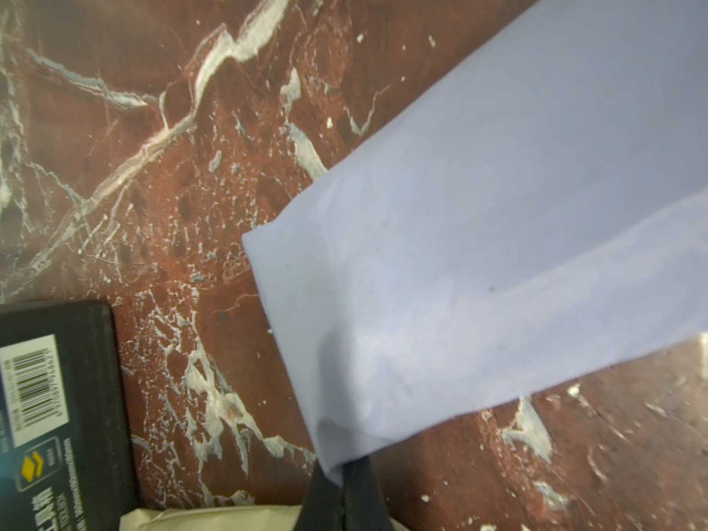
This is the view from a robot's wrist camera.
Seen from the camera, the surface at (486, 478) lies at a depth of 4 inches.
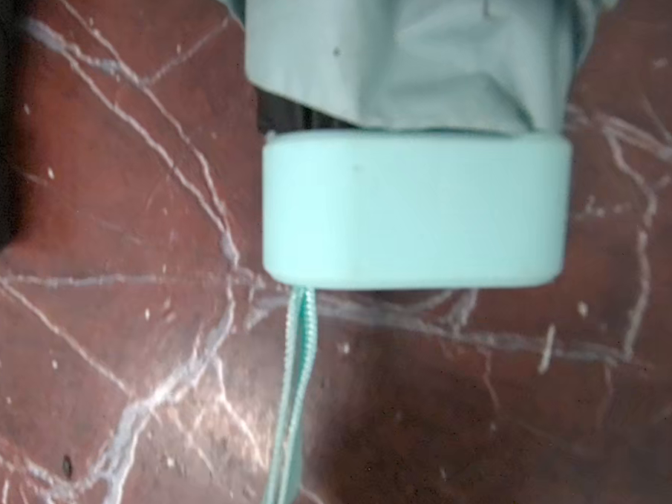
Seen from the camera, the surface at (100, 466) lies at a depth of 5 inches.
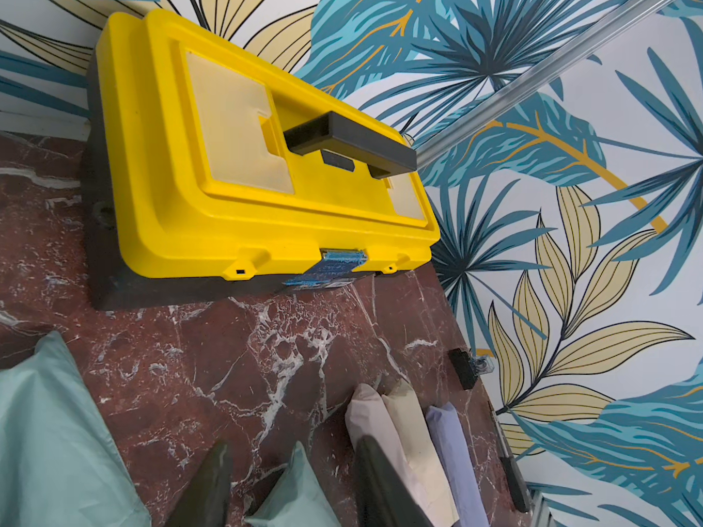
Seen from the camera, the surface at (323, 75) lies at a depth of 18 inches.
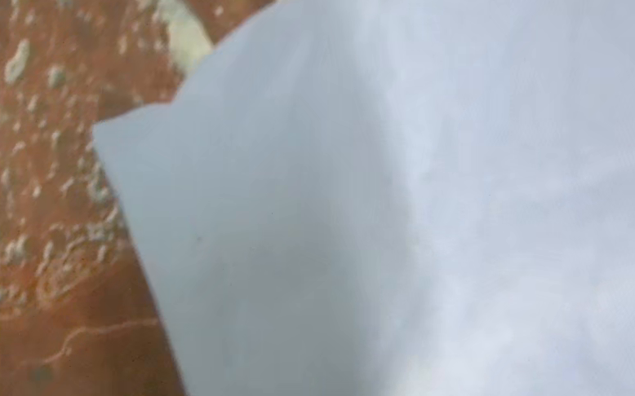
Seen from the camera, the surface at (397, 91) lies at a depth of 4 inches.
